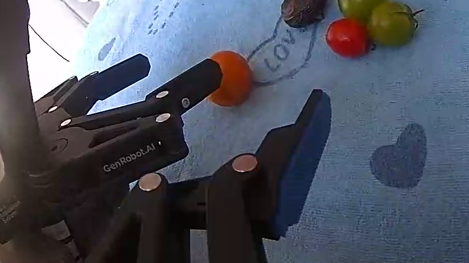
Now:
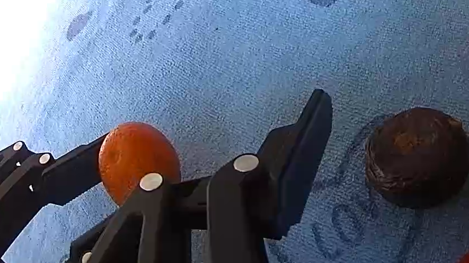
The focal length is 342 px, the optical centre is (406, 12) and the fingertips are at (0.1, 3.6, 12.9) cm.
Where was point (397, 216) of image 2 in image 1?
[304, 36]
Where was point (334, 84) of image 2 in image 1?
[269, 0]
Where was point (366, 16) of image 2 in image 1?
out of view
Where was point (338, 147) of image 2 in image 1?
[274, 22]
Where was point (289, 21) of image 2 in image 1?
out of view
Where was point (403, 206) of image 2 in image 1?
[304, 27]
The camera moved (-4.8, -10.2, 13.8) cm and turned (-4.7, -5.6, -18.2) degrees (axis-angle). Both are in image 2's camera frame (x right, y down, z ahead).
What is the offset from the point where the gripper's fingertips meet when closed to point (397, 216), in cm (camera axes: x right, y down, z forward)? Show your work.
Same point in image 1: (304, 36)
Lens distortion: too large to triangulate
Depth ≈ 11.7 cm
Right of the camera ≈ -0.3 cm
Down from the camera ≈ 8.0 cm
From the fingertips = (right, down, depth) - fingertips = (-0.3, 8.0, 11.7) - (0.1, 3.6, 12.9) = (-0.4, 4.4, -1.2) cm
Between the fingers? no
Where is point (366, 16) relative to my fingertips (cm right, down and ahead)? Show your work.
Same point in image 1: out of view, so can't triangulate
Depth ≈ 17.9 cm
Right of the camera = (x - centre x) × depth / focal length = (366 - 406) × 17.9 / 342 = -2.1 cm
Down from the camera = (y - centre y) × depth / focal length = (16 - 12) × 17.9 / 342 = 0.2 cm
From the fingertips = (right, down, depth) - fingertips = (-2.1, 0.2, 17.9) - (0.1, 3.6, 12.9) = (-2.2, -3.4, 5.0) cm
Between the fingers? no
